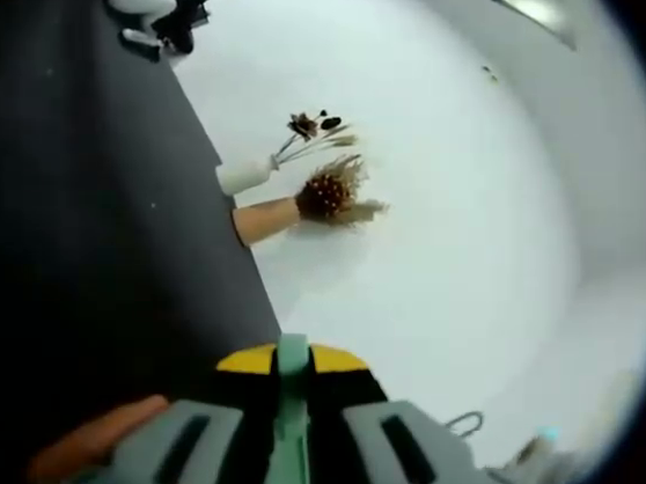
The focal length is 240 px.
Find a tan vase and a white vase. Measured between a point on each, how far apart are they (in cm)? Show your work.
Tan vase: pixel (257, 221), depth ≈ 50.2 cm
White vase: pixel (237, 177), depth ≈ 50.2 cm
Offset across the image ≈ 10.4 cm
Depth offset = 50.2 − 50.2 = 0.0 cm
Distance = √(offset across the image² + depth offset²) = √(10.4² + 0.0²) = 10.4 cm
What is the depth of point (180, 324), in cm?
13.5
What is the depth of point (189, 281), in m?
0.18
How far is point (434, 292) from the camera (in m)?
0.61
